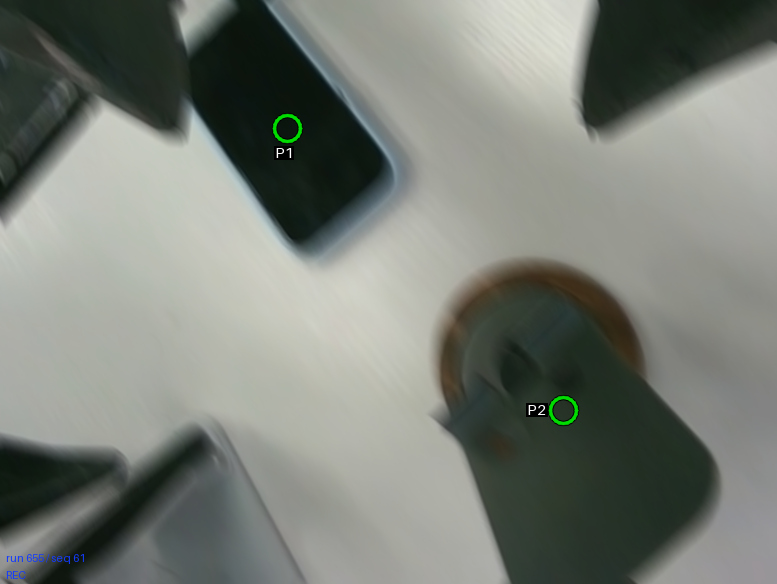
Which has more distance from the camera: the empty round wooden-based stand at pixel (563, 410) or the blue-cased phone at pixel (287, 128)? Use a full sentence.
Comparing the empty round wooden-based stand at pixel (563, 410) and the blue-cased phone at pixel (287, 128), the more distant object is the blue-cased phone.
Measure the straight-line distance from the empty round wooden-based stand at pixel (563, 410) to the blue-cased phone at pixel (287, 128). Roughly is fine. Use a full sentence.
Going straight from the empty round wooden-based stand at pixel (563, 410) to the blue-cased phone at pixel (287, 128) covers 21 cm.
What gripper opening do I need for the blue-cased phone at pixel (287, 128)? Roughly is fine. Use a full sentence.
The real width of the blue-cased phone at pixel (287, 128) is roughly 8 cm.
